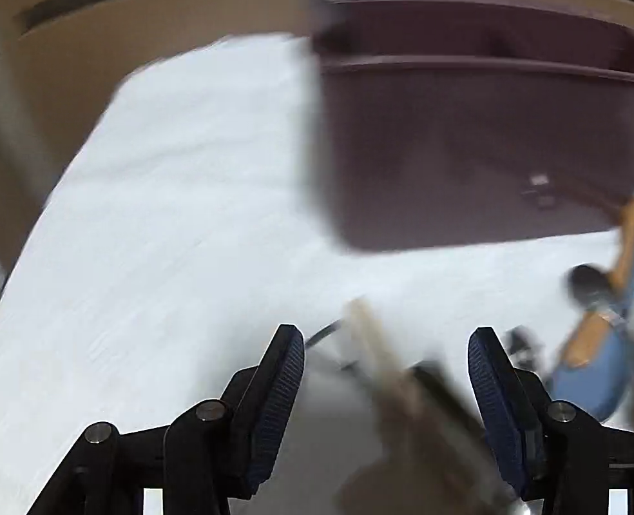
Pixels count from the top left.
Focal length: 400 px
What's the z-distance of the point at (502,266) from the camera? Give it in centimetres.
Around 18.6 centimetres.
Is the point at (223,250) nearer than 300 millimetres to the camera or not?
Yes.
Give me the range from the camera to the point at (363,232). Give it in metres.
I'd say 0.184 metres.
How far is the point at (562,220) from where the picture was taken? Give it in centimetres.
About 17.9 centimetres.
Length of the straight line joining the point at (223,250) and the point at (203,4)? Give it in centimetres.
I'd say 25.5 centimetres.
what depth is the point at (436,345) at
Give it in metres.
Maybe 0.168 metres.
